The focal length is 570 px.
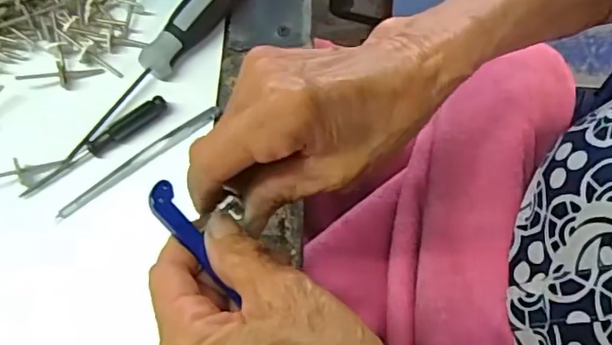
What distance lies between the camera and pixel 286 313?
0.191 m

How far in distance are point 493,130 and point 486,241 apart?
2.96 inches

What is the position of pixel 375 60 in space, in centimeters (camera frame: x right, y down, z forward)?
(2.9, -4.6, 23.5)

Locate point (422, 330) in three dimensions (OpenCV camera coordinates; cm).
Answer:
(6.4, 8.7, 31.2)

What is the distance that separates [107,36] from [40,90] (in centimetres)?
5.2

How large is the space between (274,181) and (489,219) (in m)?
0.147

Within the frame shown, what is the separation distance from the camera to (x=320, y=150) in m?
0.226

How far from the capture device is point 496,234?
1.041 ft

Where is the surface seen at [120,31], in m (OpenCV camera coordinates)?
(-0.117, -0.089, 0.359)

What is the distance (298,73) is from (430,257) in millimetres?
154

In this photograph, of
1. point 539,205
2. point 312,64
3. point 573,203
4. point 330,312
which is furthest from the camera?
point 539,205

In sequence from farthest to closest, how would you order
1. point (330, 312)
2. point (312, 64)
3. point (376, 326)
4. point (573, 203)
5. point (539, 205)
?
point (376, 326)
point (539, 205)
point (573, 203)
point (312, 64)
point (330, 312)

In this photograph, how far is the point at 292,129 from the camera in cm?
20.5

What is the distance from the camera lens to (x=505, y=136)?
35.0 cm

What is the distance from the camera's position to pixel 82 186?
1.048ft

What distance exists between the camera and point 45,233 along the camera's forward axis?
307 millimetres

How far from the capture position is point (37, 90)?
0.341 metres

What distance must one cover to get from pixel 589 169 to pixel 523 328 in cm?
8.6

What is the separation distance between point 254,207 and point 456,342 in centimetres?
14.2

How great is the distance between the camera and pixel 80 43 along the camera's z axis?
13.65 inches

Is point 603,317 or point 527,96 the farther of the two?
point 527,96

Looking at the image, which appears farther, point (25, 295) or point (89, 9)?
point (89, 9)

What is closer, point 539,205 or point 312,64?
point 312,64
